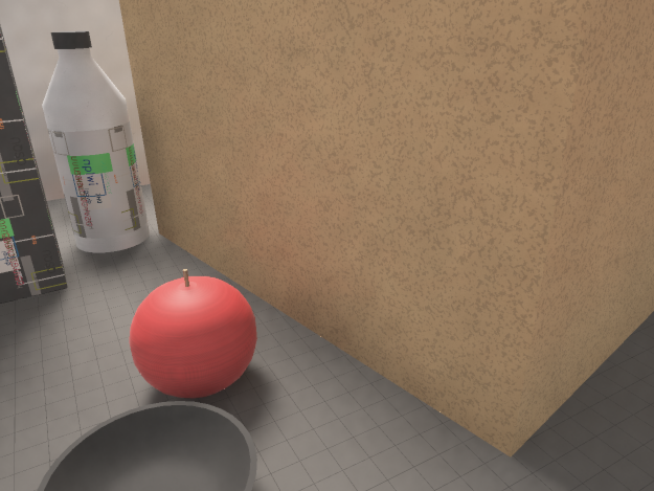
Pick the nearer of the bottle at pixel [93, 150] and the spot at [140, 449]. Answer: The spot at [140, 449].
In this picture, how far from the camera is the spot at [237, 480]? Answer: ~23.6 cm.
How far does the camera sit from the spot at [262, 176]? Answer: ~35.6 cm.
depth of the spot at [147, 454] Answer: ~25.8 cm.
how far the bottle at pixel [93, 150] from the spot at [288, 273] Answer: ~22.3 cm.
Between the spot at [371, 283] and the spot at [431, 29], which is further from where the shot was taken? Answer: The spot at [371, 283].
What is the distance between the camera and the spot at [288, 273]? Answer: ~36.8 cm.
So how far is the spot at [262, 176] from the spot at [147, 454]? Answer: ~18.7 cm.
